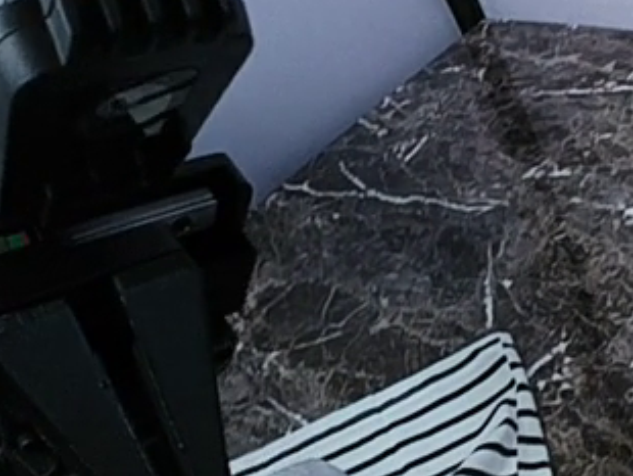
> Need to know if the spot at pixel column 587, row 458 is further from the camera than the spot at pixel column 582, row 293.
No.
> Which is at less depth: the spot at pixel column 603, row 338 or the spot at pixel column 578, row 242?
The spot at pixel column 603, row 338.
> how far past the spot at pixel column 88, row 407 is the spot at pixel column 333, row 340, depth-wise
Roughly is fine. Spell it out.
Forty centimetres.
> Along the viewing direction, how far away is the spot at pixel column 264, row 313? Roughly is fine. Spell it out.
Sixty centimetres.
